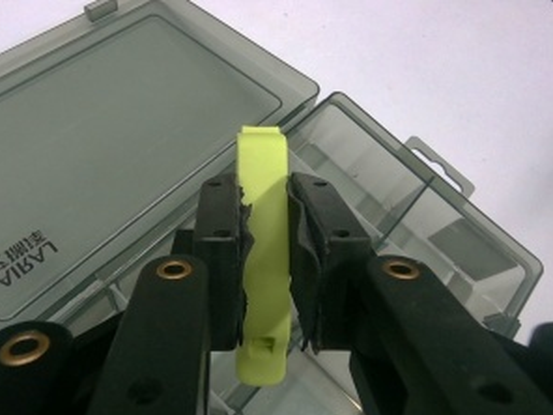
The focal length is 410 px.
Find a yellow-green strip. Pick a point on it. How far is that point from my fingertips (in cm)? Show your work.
Where the fingertips would meet: pixel (253, 206), depth ≈ 10.8 cm
Yellow-green strip: pixel (264, 253), depth ≈ 9.4 cm
Forward = object depth - fingertip depth = 9.4 - 10.8 = -1.4 cm
Right of the fingertips ≈ 0.2 cm
Down from the fingertips ≈ 1.1 cm
Total distance = sqrt(forward^2 + right^2 + down^2) = sqrt((-1.4)^2 + 0.2^2 + 1.1^2) = 1.8 cm
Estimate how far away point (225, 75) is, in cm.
24.1
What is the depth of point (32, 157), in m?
0.201
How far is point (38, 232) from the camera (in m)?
0.174
